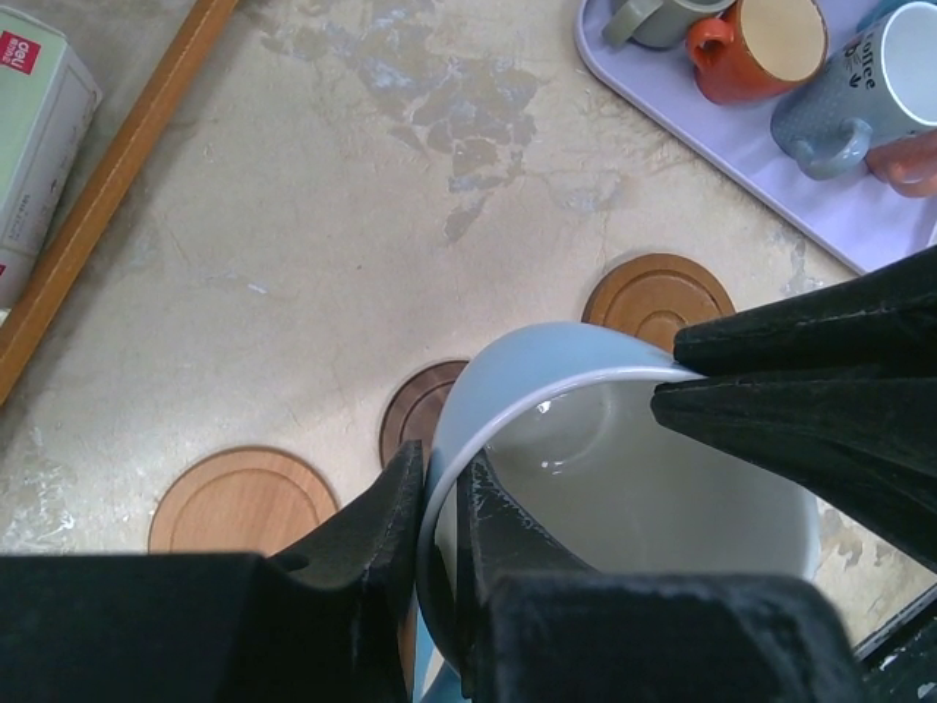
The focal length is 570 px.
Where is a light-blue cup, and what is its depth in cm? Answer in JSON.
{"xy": [873, 95], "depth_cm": 31.0}
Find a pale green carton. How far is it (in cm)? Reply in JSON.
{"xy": [50, 95], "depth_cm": 22.1}
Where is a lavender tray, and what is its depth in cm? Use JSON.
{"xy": [854, 216], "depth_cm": 40.5}
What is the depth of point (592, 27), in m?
0.347
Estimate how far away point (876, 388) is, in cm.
7.3
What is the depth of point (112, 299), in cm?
27.5
